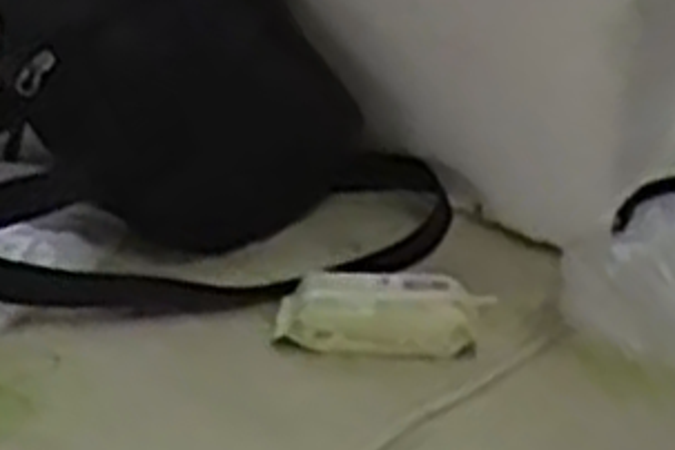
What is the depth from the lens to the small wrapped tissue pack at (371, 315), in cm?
74.4
